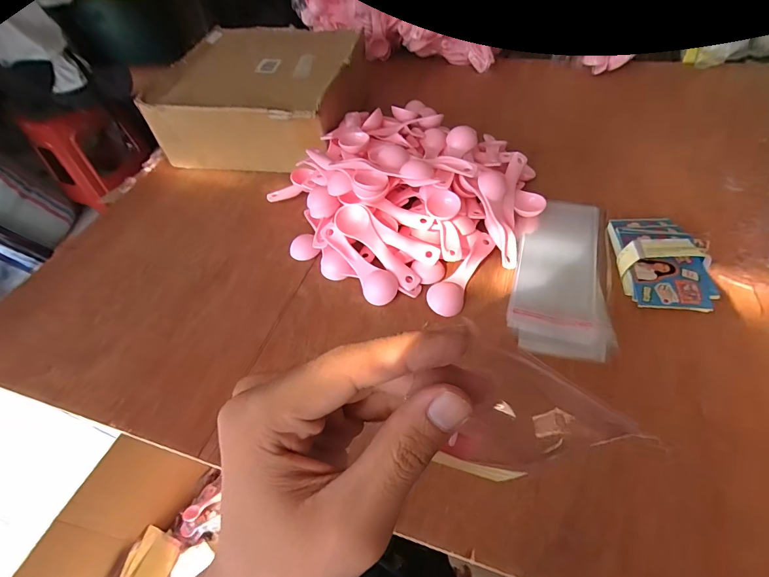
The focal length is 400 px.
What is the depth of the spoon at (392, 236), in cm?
40.7
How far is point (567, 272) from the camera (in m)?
0.40
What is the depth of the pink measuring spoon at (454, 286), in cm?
40.0
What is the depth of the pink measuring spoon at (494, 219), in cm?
41.9
